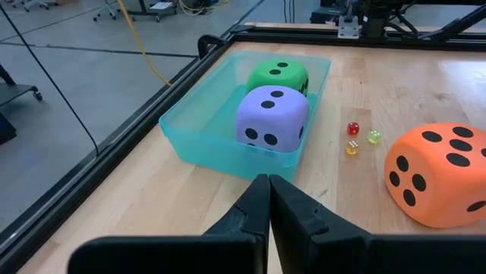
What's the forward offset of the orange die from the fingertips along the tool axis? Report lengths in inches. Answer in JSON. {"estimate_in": 3.8}
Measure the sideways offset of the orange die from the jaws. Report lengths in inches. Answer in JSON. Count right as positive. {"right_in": 6.4}
